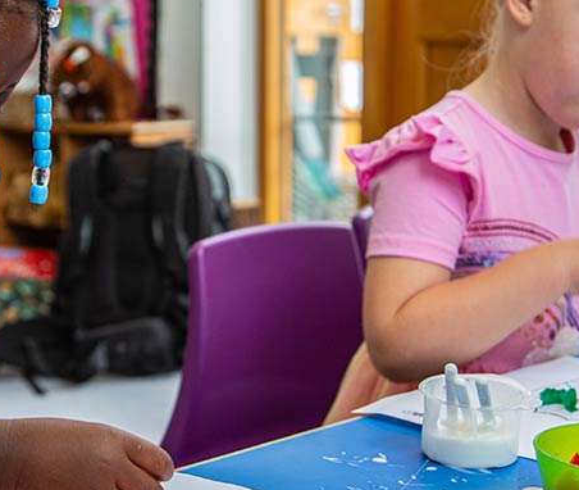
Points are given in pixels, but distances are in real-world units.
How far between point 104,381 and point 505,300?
7.12 ft

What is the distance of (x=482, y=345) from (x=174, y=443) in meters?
0.41

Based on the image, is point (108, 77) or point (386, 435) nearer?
point (386, 435)

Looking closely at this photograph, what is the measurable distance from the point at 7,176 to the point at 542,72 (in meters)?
2.96

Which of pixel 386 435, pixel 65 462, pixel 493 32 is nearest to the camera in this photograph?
pixel 65 462

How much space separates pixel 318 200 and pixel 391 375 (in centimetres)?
269

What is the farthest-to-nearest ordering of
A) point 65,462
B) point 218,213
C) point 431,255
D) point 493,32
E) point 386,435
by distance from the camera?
point 218,213
point 493,32
point 431,255
point 386,435
point 65,462

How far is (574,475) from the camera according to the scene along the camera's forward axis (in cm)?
79

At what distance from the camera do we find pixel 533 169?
1.38 m

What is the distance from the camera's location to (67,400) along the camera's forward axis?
3.01m

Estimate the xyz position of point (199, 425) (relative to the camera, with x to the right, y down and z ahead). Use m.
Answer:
(-0.10, 0.20, 1.41)

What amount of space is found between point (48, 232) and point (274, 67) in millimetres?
924

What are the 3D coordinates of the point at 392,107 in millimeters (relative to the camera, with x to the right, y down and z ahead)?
(286, -383, 3494)

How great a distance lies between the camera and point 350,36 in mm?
3649

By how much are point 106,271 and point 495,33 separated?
2.10 meters

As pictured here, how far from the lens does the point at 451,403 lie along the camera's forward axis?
0.94 meters

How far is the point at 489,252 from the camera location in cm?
134

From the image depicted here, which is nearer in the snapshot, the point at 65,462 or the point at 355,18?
the point at 65,462

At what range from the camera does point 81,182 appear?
3.42 metres

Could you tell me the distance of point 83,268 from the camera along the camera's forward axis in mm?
3408

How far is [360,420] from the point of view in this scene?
3.46 ft

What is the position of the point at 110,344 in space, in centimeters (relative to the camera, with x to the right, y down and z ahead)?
(-46, 25, 319)

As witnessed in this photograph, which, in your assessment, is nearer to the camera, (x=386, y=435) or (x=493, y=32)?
(x=386, y=435)
